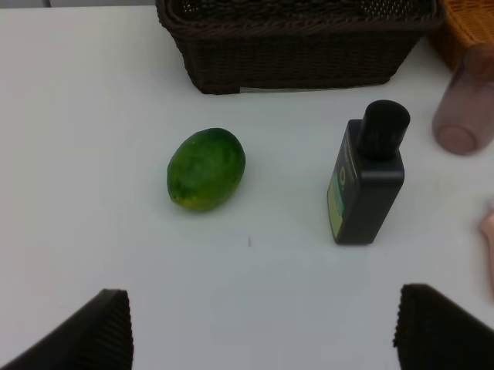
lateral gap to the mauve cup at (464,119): right 20.9 cm
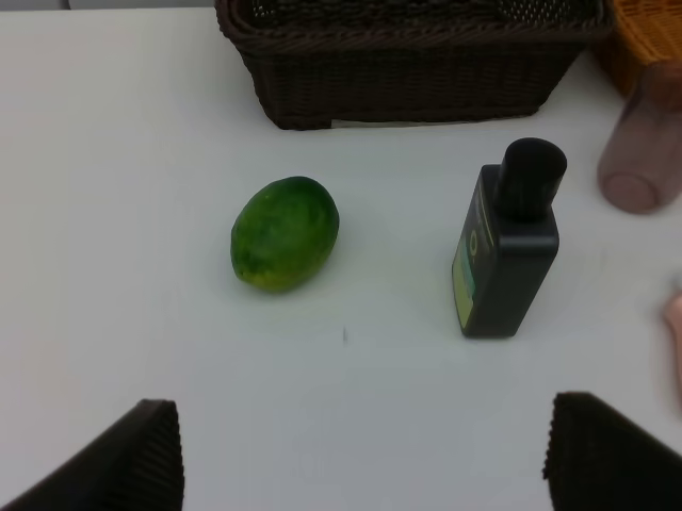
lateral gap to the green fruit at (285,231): left 3.9 cm
